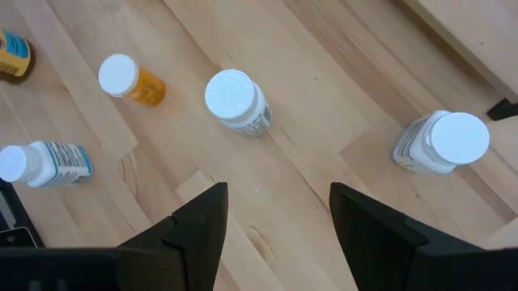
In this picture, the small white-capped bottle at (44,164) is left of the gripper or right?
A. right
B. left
B

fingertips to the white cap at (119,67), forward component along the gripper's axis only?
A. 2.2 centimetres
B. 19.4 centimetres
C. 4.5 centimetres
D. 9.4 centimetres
B

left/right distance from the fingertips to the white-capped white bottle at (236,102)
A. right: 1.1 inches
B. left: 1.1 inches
B

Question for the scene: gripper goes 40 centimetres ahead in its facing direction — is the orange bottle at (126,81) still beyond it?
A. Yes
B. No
B

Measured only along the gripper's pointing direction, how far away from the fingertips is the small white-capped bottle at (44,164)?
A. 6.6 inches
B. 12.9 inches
A

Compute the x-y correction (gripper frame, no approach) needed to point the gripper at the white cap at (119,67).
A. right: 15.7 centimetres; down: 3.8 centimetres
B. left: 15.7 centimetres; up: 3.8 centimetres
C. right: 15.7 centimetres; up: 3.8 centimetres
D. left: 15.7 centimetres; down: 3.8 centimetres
B

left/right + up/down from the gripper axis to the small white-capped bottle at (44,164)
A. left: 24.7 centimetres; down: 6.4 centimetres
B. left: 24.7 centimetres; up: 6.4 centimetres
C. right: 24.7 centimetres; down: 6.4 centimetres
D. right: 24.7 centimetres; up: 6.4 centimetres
A

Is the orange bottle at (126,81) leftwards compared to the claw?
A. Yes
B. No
A

